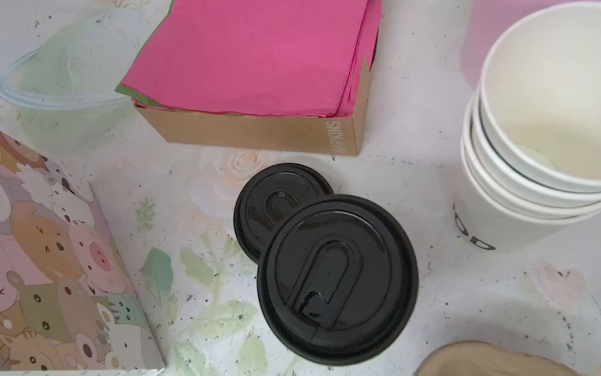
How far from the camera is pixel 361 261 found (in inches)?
7.83

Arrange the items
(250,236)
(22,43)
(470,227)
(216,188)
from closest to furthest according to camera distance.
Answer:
(470,227)
(250,236)
(216,188)
(22,43)

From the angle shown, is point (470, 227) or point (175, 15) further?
point (175, 15)

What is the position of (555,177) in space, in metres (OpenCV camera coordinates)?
(0.107, -0.004, 0.161)

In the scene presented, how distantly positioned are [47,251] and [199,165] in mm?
154

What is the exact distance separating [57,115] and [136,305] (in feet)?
0.824

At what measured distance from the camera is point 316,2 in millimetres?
381

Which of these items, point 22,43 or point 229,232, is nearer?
point 229,232

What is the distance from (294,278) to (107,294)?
18.8 cm

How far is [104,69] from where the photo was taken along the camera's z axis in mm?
469

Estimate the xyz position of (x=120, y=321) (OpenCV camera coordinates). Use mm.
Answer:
(-141, 99, 300)

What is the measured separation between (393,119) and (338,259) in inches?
7.88

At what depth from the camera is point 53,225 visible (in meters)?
0.296

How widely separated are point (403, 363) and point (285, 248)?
0.481ft

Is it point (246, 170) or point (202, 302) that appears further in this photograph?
point (246, 170)

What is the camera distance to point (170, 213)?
37.6 cm

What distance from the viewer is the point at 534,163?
16.3 centimetres

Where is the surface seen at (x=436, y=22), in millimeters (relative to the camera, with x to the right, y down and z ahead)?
(137, -155, 396)

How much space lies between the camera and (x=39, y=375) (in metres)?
0.207

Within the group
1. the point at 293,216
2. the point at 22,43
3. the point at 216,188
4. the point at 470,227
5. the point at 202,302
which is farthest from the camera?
the point at 22,43

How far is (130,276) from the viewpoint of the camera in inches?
14.17

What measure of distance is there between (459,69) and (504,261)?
17.4cm

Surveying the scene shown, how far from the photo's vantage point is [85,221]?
0.346 metres
